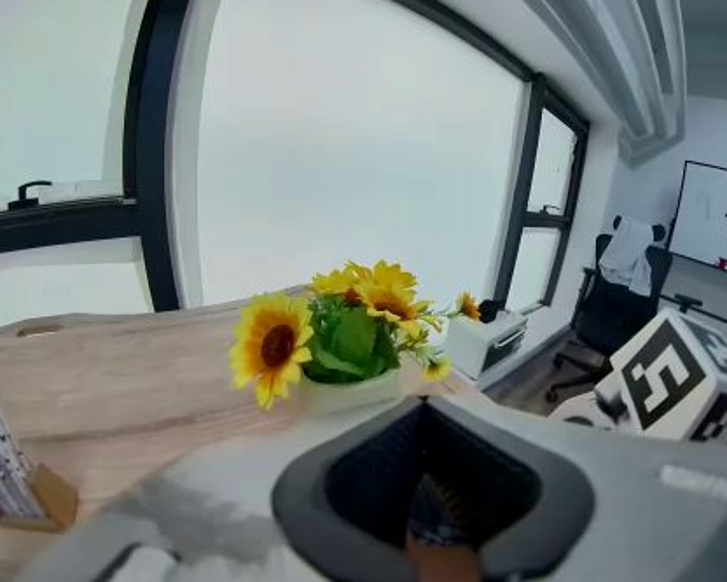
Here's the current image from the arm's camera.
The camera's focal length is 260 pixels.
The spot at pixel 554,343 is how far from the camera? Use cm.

It's 170.0 centimetres away.

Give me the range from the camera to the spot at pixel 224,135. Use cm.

Close to 67.4 centimetres.

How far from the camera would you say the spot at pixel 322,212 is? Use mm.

Its depth is about 895 millimetres.

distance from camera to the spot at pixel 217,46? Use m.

Looks like 0.544 metres.

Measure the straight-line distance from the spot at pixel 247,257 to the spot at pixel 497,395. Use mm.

That's roughly 1375 millimetres.

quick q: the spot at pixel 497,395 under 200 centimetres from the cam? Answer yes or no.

Yes.

